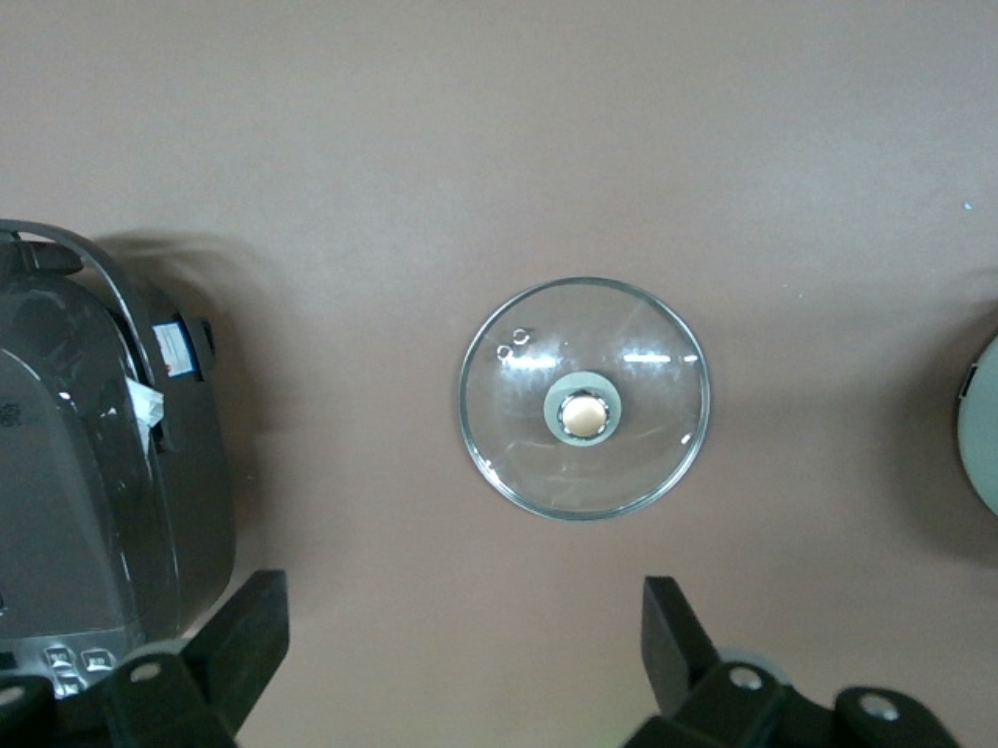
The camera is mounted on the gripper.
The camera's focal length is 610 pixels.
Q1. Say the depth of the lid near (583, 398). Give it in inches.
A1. ~20.8 inches

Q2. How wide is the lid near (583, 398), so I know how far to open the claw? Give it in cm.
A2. ~24.0 centimetres

